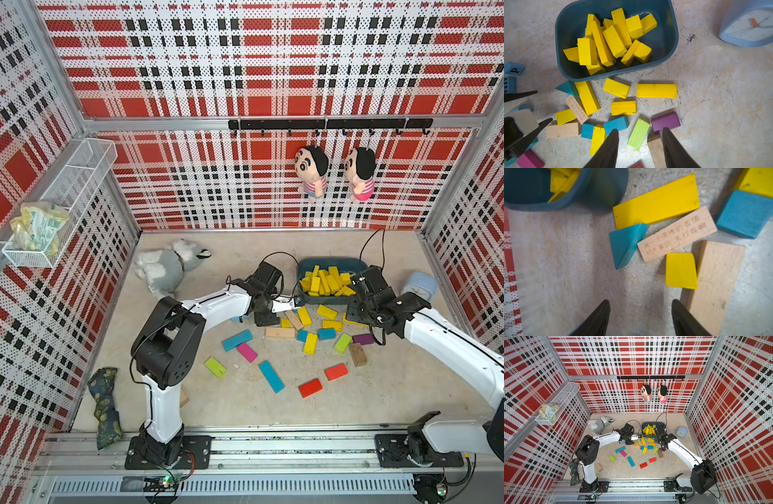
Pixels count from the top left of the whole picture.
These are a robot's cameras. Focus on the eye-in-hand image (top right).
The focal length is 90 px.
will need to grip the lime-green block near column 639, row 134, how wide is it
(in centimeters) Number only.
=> 3.0
